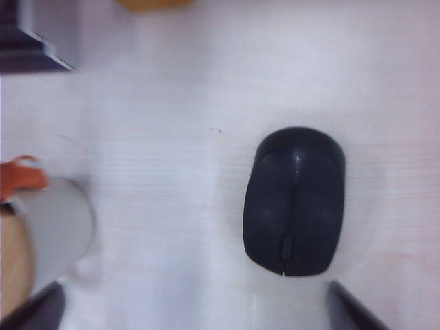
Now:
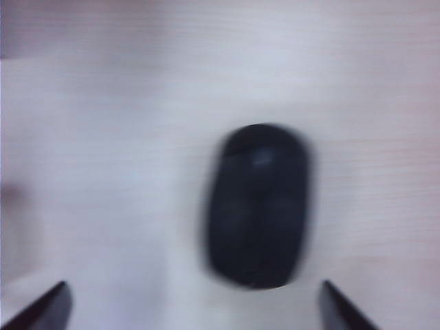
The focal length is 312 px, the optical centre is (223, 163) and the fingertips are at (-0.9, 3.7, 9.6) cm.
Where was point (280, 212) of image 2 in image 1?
[313, 206]
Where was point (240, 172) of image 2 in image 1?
[277, 169]
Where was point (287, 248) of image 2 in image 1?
[321, 239]
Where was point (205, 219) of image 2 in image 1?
[246, 210]
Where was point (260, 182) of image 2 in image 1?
[295, 178]
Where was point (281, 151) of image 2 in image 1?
[314, 151]
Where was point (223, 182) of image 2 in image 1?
[261, 177]
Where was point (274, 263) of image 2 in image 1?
[309, 252]
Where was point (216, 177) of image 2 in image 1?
[255, 174]
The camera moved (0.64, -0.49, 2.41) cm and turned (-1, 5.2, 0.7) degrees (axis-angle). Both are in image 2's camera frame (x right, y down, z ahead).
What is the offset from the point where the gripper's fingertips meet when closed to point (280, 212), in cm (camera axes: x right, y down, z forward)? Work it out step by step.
Same point in image 1: (313, 206)
Lens distortion: small
With the camera's turn undone = (313, 206) rotated by (1, -5.2, -0.7) degrees = (283, 199)
Shift in y = 199 - 212 = -13 px
Pixels from centre = 199 - 163 = 36 px
Depth = (focal length * move down - pixels from centre * move ahead) / shift = (312 * (-0.49) - 36 * 2.41) / (-13) = (-152.88 - 86.76) / (-13) = -239.64 / (-13) = 18.4 cm
Right of the camera = (x - centre x) * depth / focal length = (280 - 223) * 18.4 / 312 = 3.4 cm
Down from the camera = (y - centre y) * depth / focal length = (212 - 163) * 18.4 / 312 = 2.9 cm
From the fingertips = (right, down, depth) - fingertips = (3.4, 2.9, 18.4) - (-0.9, 3.7, 9.6) = (4.3, -0.8, 8.8) cm
Between the fingers? no
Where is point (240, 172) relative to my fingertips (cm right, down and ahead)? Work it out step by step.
Same point in image 1: (277, 169)
Lens distortion: small
With the camera's turn undone = (277, 169) rotated by (1, -5.2, -0.7) degrees = (248, 163)
Shift in y = 163 - 172 = -9 px, too small to triangulate
Estimated depth: about 17.4 cm
Right of the camera = (x - centre x) * depth / focal length = (240 - 223) * 17.4 / 312 = 0.9 cm
Down from the camera = (y - centre y) * depth / focal length = (172 - 163) * 17.4 / 312 = 0.5 cm
From the fingertips = (right, down, depth) - fingertips = (0.9, 0.5, 17.4) - (-0.9, 3.7, 9.6) = (1.8, -3.2, 7.8) cm
Between the fingers? no
